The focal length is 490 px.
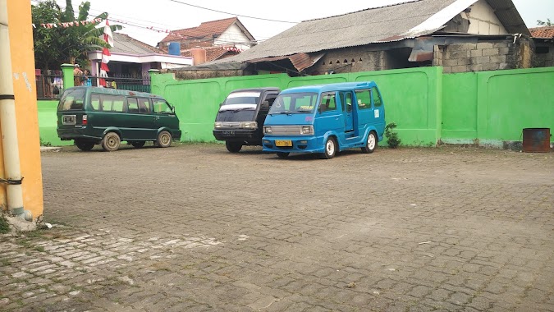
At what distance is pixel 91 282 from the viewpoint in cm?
411

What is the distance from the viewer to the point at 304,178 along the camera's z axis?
9.88 metres

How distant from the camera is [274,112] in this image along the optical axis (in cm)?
1380

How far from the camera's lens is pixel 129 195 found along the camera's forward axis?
27.0 feet

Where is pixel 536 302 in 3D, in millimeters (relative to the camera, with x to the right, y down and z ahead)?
(1922, 1086, 3617)

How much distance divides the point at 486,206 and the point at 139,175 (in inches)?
281

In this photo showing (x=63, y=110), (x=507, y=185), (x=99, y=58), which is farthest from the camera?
(x=99, y=58)

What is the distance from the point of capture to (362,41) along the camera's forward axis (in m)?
19.0

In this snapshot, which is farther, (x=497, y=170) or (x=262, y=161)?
(x=262, y=161)

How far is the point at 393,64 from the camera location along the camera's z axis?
61.9ft

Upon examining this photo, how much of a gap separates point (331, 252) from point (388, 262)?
60 centimetres

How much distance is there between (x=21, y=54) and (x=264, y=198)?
3.97 m

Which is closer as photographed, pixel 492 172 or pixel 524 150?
pixel 492 172

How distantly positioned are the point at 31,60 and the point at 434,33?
562 inches

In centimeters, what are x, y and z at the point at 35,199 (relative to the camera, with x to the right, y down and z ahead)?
(-300, 54, 606)

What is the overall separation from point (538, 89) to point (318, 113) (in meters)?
6.52

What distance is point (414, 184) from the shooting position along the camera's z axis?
353 inches

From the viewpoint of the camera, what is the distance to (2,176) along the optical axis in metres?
5.75

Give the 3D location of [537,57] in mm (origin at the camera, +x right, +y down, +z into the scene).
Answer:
(9149, -3438, 17109)

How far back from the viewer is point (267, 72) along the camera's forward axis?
22281 millimetres

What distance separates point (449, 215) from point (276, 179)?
421 centimetres

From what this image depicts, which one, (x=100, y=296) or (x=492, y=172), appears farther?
(x=492, y=172)

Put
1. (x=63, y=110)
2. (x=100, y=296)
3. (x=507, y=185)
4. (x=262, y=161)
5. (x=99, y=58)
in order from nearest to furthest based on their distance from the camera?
(x=100, y=296), (x=507, y=185), (x=262, y=161), (x=63, y=110), (x=99, y=58)
